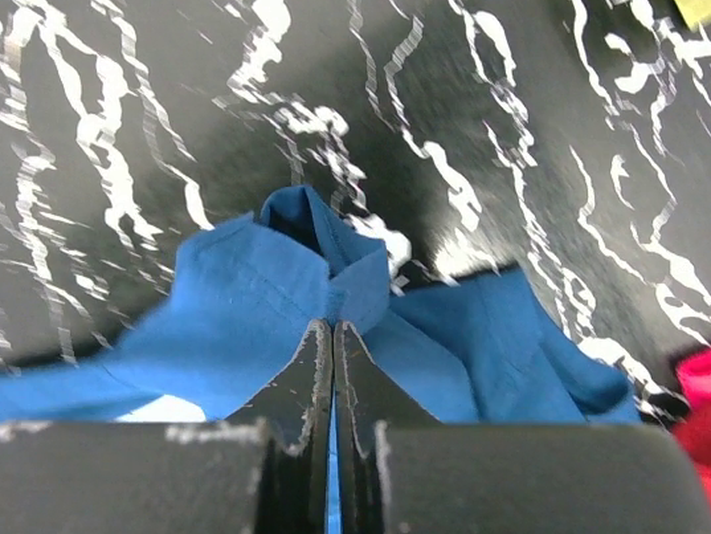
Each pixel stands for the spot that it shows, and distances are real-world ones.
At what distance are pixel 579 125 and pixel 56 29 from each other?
0.313m

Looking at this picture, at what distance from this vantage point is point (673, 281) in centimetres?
29.3

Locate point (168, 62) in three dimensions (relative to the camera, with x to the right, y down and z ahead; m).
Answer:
(-0.111, -0.121, 0.304)

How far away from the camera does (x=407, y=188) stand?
0.301 metres

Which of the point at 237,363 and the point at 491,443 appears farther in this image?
the point at 237,363

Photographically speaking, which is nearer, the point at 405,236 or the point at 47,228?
the point at 405,236

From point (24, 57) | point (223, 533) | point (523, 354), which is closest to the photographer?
point (223, 533)

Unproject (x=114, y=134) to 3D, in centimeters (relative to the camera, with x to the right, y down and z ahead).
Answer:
(-14.9, -8.2, 31.4)

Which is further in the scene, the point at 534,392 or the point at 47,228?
the point at 47,228

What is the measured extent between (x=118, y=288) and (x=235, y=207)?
9.6cm

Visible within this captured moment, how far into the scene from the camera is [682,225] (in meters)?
0.288

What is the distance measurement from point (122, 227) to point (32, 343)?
0.108m

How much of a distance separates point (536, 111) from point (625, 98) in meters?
0.046

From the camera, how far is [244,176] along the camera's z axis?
0.310 metres

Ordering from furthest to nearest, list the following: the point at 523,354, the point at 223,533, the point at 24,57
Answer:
the point at 24,57
the point at 523,354
the point at 223,533

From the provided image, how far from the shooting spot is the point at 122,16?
30.2 cm

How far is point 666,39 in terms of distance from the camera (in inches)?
10.79

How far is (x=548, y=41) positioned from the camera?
0.920 feet

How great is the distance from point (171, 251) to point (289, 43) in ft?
0.473

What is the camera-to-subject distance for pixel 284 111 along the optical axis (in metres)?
0.301

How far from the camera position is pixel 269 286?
10.59 inches

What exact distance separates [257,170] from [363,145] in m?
0.065

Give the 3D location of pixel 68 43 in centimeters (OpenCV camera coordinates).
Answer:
(-17.6, -13.7, 30.8)
